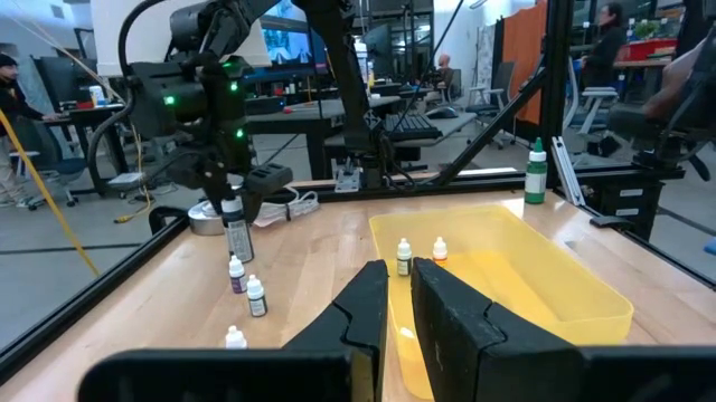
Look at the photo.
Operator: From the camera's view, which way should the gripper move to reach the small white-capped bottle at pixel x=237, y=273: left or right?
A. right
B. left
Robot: B
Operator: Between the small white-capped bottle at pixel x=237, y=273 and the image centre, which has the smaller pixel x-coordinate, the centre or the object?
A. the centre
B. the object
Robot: B
